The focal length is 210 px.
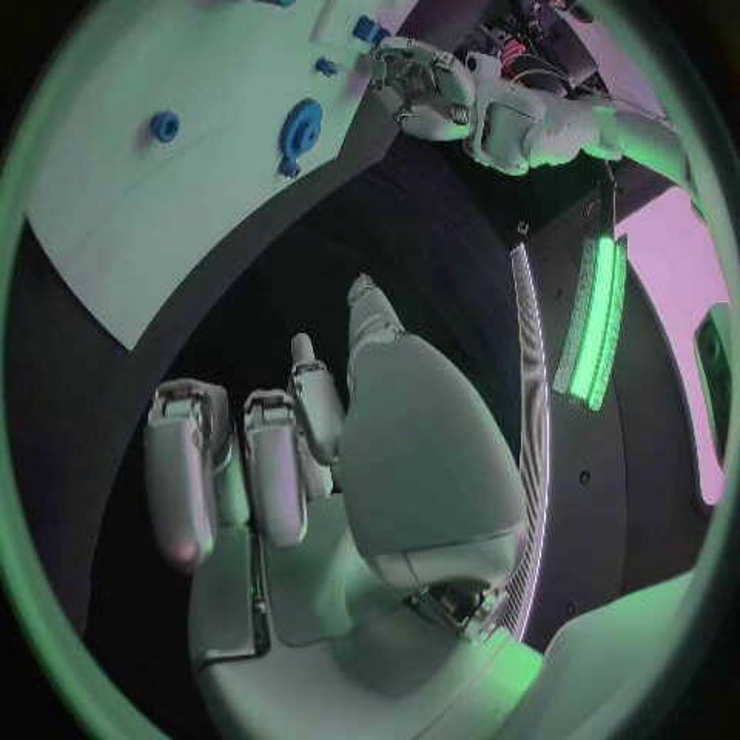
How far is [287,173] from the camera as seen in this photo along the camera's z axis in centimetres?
20.4

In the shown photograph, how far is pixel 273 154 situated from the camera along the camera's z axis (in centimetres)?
17.1

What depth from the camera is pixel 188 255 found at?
0.491ft

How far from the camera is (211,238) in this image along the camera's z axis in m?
0.17

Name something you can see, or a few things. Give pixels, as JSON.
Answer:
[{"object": "round blue gear", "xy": [296, 133]}]

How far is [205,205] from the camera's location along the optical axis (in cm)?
13.4

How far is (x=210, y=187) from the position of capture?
125 mm
